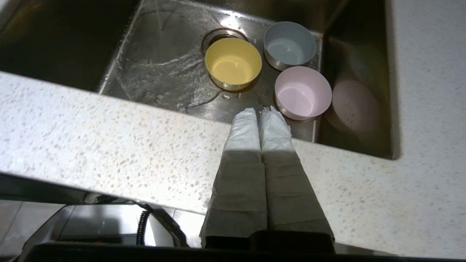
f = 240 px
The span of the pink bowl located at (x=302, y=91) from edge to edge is eleven centimetres.
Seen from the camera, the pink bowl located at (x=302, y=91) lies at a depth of forty-seven centimetres.
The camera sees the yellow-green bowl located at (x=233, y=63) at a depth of forty-nine centimetres.
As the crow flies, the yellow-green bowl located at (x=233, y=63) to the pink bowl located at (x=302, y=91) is fifteen centimetres.
